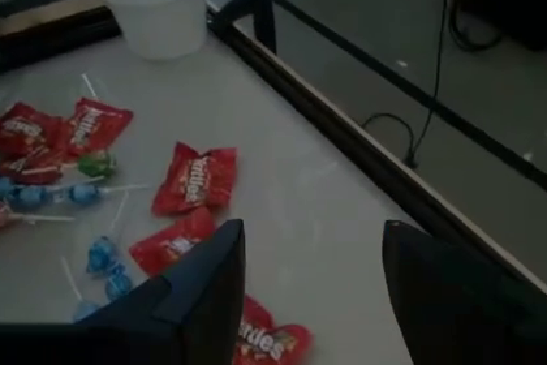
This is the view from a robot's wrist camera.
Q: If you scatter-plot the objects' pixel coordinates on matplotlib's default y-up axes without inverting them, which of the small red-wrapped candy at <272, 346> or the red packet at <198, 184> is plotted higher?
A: The small red-wrapped candy
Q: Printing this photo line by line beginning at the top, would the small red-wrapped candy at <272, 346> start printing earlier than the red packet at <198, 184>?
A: No
